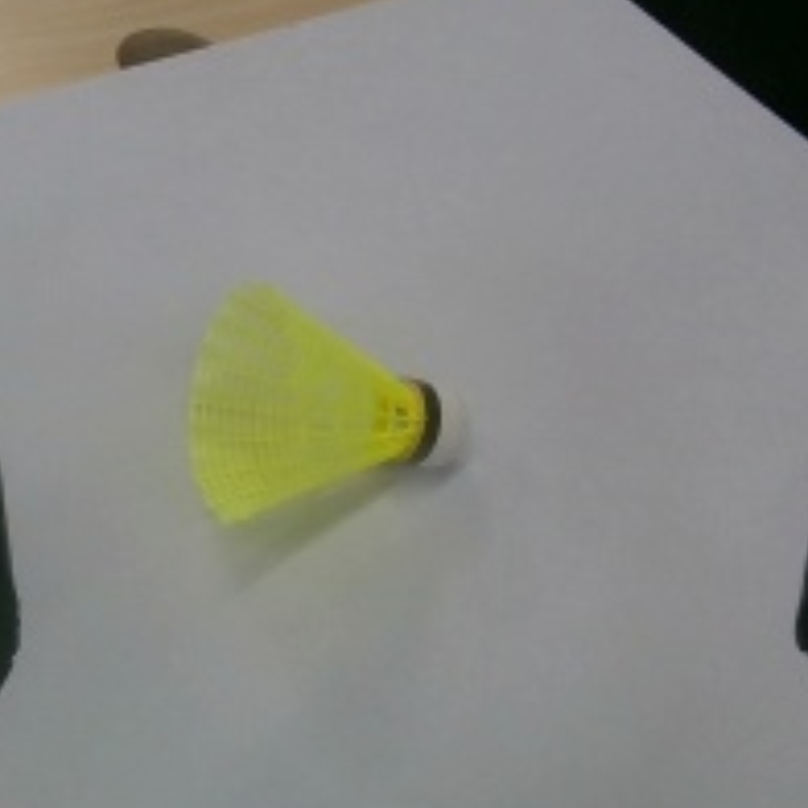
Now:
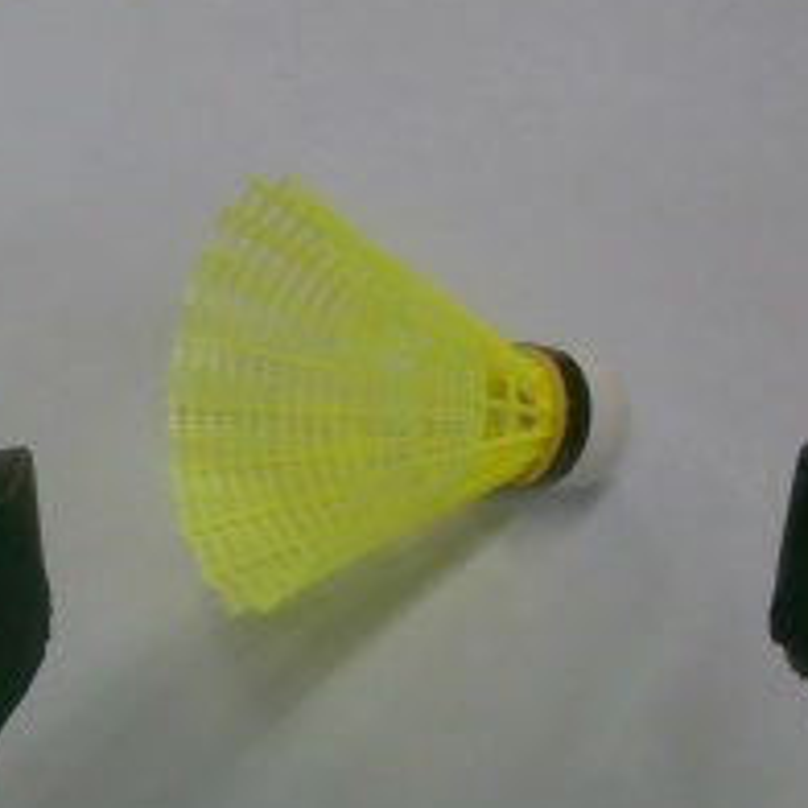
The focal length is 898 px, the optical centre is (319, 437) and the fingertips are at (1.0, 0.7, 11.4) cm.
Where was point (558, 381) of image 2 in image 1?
[422, 401]
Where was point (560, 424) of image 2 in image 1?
[421, 427]
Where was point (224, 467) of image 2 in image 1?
[222, 442]
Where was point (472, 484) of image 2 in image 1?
[367, 459]
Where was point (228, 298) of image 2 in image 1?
[230, 342]
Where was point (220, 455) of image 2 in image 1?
[220, 435]
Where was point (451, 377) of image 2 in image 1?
[358, 396]
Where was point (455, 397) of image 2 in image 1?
[360, 408]
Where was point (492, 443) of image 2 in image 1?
[380, 436]
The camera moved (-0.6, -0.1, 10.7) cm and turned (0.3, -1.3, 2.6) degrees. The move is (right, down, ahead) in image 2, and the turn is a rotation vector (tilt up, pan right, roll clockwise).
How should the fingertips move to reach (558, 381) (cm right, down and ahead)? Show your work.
In image 1: (422, 401)
Lens distortion: small
Corrected for the turn = (422, 401) rotated by (-0.3, 1.3, -2.6) degrees = (441, 401)
Shift in x = 441 - 558 = -117 px
Pixels from centre = 441 - 319 = 122 px
Depth = (focal length * move right - pixels from centre * move ahead) / shift = (898 * (-0.6) - 122 * 10.7) / (-117) = (-538.8 - 1305.4) / (-117) = -1844.2 / (-117) = 15.8 cm
Right of the camera = (x - centre x) * depth / focal length = (558 - 319) * 15.8 / 898 = 4.2 cm
Down from the camera = (y - centre y) * depth / focal length = (381 - 437) * 15.8 / 898 = -1.0 cm
Offset = (right, down, depth) - fingertips = (4.2, -1.0, 15.8) - (1.0, 0.7, 11.4) = (3.2, -1.7, 4.4) cm
Would the fingertips close on that exact spot? no
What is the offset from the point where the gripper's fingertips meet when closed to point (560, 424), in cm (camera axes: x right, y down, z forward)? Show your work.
In image 1: (421, 427)
Lens distortion: small
Corrected for the turn = (421, 427) rotated by (-0.3, 1.3, -2.6) degrees = (441, 427)
Shift in x = 441 - 560 = -119 px
Pixels from centre = 441 - 319 = 122 px
Depth = (focal length * move right - pixels from centre * move ahead) / shift = (898 * (-0.6) - 122 * 10.7) / (-119) = (-538.8 - 1305.4) / (-119) = -1844.2 / (-119) = 15.5 cm
Right of the camera = (x - centre x) * depth / focal length = (560 - 319) * 15.5 / 898 = 4.2 cm
Down from the camera = (y - centre y) * depth / focal length = (424 - 437) * 15.5 / 898 = -0.2 cm
Offset = (right, down, depth) - fingertips = (4.2, -0.2, 15.5) - (1.0, 0.7, 11.4) = (3.2, -0.9, 4.1) cm
Would the fingertips close on that exact spot? no
